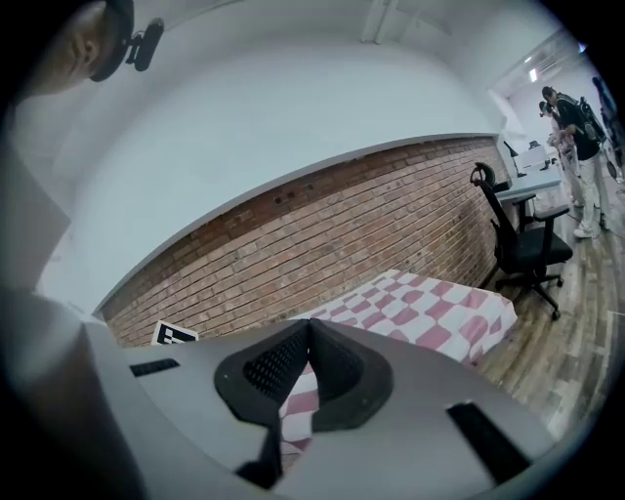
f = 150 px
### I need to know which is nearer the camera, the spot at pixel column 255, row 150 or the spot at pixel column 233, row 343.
the spot at pixel column 233, row 343

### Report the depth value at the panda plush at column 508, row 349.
I can't spot any panda plush.

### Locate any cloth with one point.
column 420, row 308

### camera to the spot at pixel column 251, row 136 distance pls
62cm from the camera.

